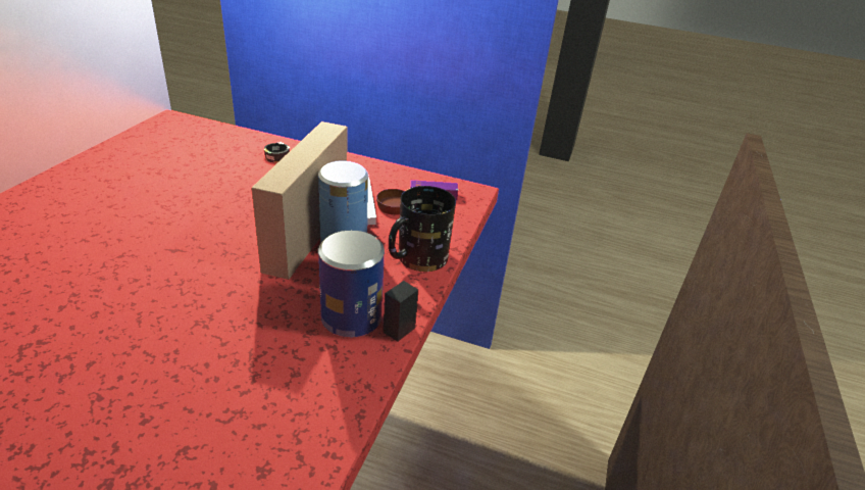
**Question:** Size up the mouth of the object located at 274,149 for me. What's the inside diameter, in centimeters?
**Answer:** Around 3.7 cm

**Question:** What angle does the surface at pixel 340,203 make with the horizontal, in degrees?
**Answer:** Around 90 degrees

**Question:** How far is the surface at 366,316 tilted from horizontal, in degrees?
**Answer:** Around 90 degrees

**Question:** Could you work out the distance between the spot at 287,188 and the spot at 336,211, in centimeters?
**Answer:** Around 8.5 cm

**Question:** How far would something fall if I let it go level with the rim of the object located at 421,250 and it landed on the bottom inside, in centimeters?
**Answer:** Around 9.2 cm

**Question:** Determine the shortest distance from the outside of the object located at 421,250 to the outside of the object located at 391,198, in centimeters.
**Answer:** Around 7.4 cm

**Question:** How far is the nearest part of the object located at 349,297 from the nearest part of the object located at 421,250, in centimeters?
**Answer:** Around 6.3 cm

